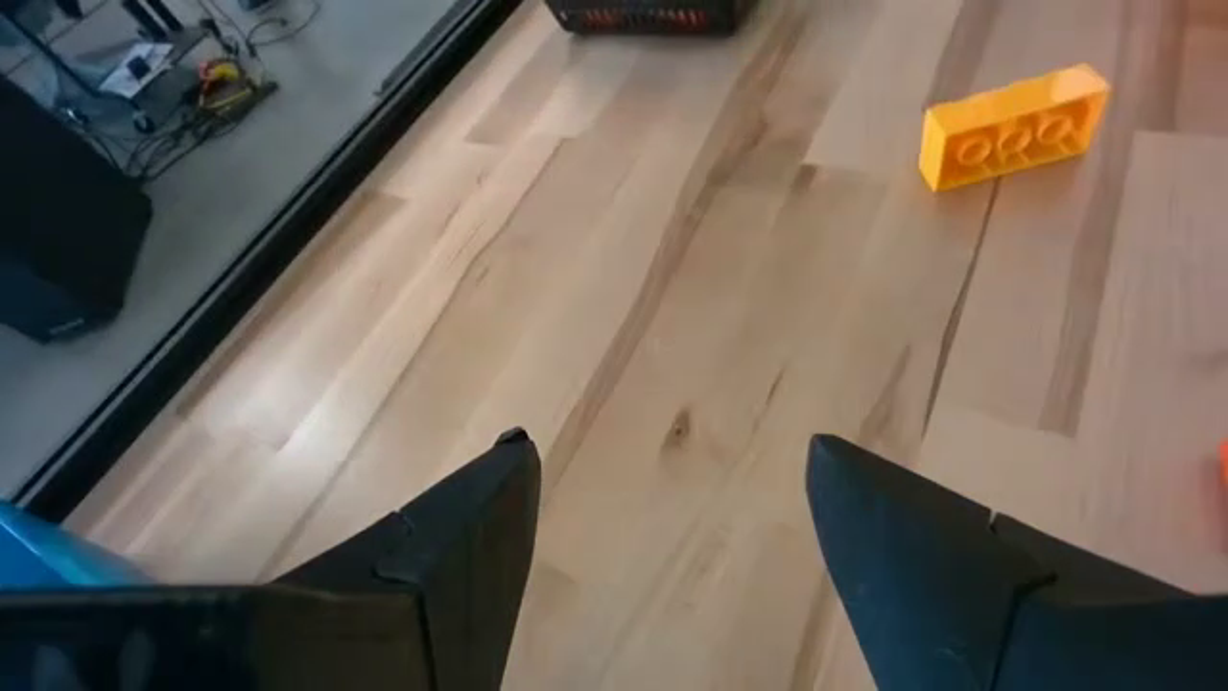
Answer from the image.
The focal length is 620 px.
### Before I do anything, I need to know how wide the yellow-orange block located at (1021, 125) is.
36 millimeters

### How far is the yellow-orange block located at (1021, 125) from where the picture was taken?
254 millimeters

